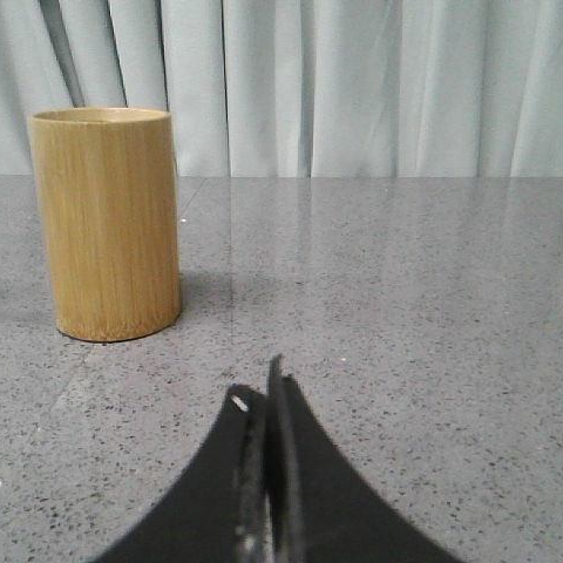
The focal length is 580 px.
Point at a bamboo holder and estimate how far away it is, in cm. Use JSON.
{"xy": [101, 158], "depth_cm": 31.0}
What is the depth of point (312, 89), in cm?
72.3
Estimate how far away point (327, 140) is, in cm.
73.5
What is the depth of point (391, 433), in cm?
26.7
